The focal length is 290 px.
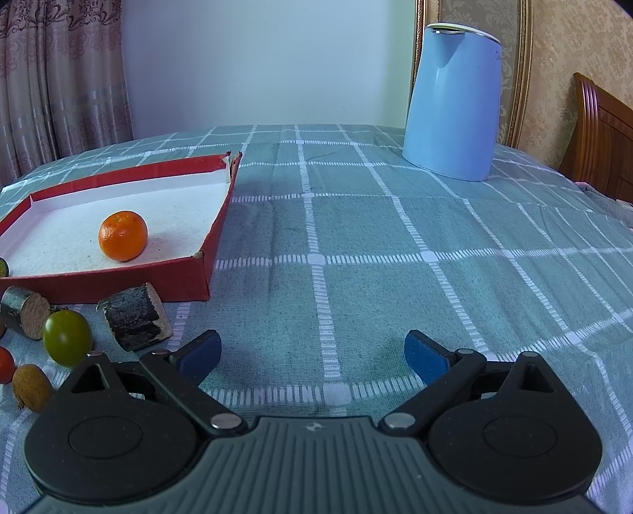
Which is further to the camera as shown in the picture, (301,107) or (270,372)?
(301,107)

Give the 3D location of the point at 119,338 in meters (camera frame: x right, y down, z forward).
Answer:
(-0.104, 0.039, 0.129)

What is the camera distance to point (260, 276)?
20.1cm

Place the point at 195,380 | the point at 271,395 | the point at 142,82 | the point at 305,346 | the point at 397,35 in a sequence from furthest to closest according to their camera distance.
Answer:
the point at 142,82 → the point at 397,35 → the point at 305,346 → the point at 271,395 → the point at 195,380

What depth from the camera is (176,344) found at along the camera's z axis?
0.153m

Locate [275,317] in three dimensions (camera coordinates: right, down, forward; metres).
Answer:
(-0.023, 0.031, 0.173)

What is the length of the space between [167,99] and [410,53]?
3.238 feet

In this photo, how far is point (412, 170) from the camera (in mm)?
388

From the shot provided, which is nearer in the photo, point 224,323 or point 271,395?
point 271,395

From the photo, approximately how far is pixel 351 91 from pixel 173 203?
881 mm

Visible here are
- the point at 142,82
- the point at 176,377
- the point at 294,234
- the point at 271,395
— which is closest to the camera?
the point at 176,377

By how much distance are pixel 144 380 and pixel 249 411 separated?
0.061 meters

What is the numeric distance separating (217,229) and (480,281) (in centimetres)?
19.9

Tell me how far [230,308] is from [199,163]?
205 millimetres

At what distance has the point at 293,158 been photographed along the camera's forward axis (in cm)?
40.0

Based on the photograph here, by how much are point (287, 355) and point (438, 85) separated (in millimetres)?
400

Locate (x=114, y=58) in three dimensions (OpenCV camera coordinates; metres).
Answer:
(-0.905, -0.931, 0.855)

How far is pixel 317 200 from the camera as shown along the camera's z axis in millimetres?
293

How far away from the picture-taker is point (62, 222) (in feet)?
0.844

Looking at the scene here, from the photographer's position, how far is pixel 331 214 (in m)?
0.273

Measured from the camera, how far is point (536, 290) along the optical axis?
7.68 inches

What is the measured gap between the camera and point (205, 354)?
0.107 metres

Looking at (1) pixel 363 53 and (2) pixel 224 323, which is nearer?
(2) pixel 224 323
